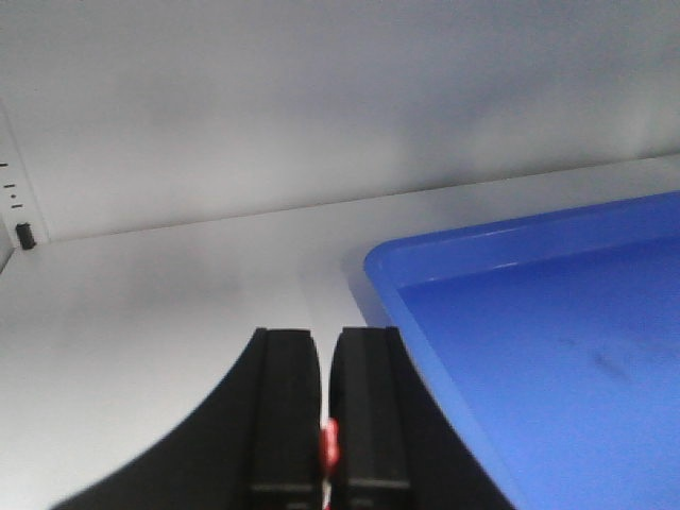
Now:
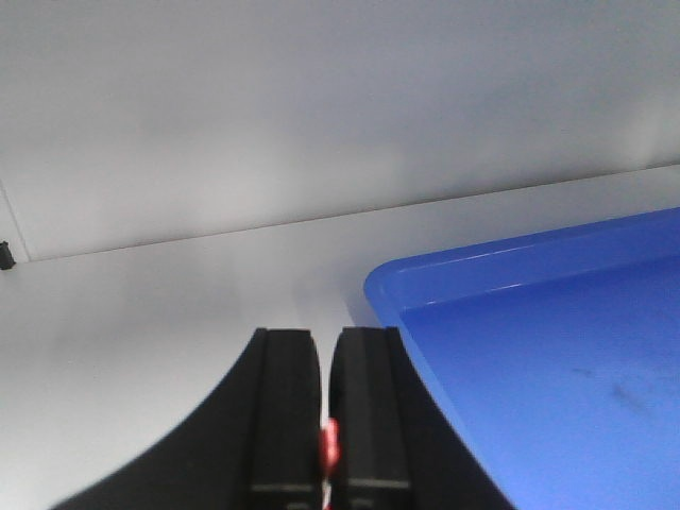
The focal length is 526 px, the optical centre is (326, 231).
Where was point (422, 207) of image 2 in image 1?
[419, 194]
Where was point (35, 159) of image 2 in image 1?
[50, 145]
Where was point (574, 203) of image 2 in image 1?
[565, 191]
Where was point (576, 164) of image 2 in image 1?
[568, 154]
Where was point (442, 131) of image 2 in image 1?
[439, 121]
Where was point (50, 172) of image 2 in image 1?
[64, 157]
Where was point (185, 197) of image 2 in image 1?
[192, 182]
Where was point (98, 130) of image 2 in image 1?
[110, 117]
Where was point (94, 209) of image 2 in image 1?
[105, 193]
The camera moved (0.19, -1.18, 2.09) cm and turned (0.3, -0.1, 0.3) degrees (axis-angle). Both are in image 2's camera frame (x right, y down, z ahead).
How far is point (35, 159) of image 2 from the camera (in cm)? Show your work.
Same point in image 1: (50, 145)
Lens distortion: small
Corrected for the turn = (50, 145) rotated by (-0.3, 0.1, -0.3) degrees = (51, 149)
Shift in x = 51 - 35 = 16 px
Pixels from centre = 51 - 326 = -275 px
Depth = (focal length * move right - pixels from centre * move ahead) / shift = (526 * 0.19 - (-275) * 2.09) / 16 = (99.94 - (-574.75)) / 16 = 674.69 / 16 = 42.2 cm
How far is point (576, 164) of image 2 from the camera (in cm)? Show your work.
Same point in image 1: (568, 154)
Lens distortion: small
Corrected for the turn = (568, 154) rotated by (-0.3, 0.1, -0.3) degrees = (569, 155)
Shift in y = 155 - 164 = -9 px, too small to triangulate
Depth by eye: about 56.3 cm
